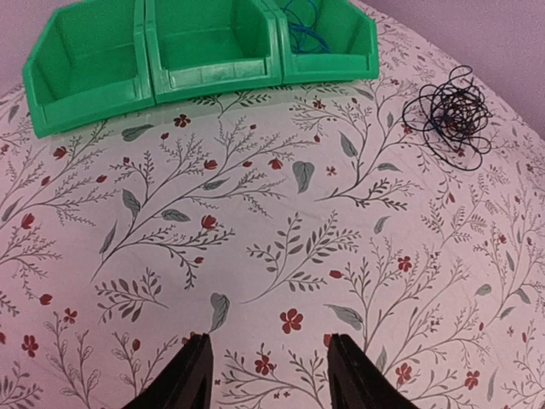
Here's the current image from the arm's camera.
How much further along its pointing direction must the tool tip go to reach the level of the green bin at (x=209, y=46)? Approximately 0.315 metres.
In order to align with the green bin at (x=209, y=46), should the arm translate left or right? The answer is left.
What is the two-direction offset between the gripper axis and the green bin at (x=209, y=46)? You'd move 0.078 metres left and 0.122 metres up.
